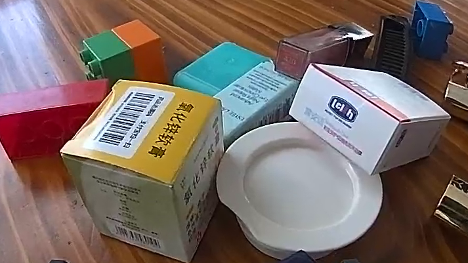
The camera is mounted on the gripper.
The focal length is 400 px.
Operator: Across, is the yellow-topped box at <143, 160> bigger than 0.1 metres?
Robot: No.
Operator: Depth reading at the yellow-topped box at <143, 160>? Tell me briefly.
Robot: Estimated at 0.124 metres.
